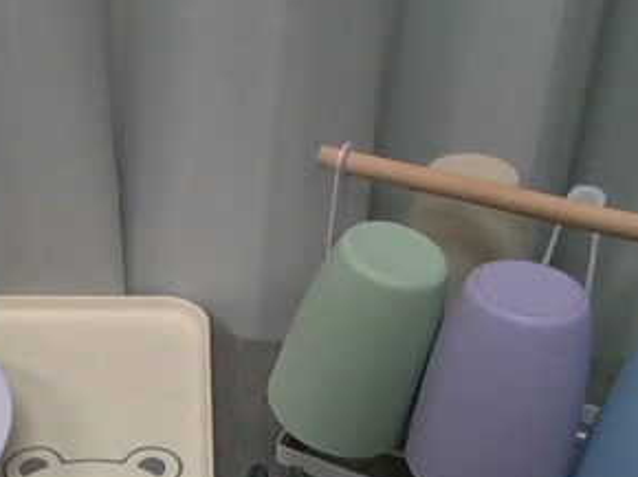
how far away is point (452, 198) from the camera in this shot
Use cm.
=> Maybe 50.6 cm.
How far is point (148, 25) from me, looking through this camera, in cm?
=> Point (148, 25) sits about 55.0 cm away.
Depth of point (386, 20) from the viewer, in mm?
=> Depth: 577 mm.
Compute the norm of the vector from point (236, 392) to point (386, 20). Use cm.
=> Approximately 26.1 cm.
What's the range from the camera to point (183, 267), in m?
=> It's roughly 0.636 m from the lens.
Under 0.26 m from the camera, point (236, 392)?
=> Nope.
